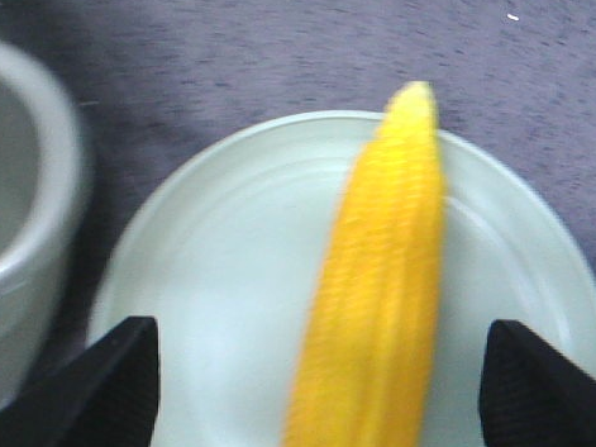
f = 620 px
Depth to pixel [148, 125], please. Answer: 29.6 cm
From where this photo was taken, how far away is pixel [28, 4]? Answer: 31.2 cm
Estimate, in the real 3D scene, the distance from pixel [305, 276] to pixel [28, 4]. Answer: 19.1 cm
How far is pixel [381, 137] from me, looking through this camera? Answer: 24.6 cm
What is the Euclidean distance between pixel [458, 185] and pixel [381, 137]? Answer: 4.7 cm
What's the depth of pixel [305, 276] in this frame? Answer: 27.3 cm
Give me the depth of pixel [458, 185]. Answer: 27.0 cm
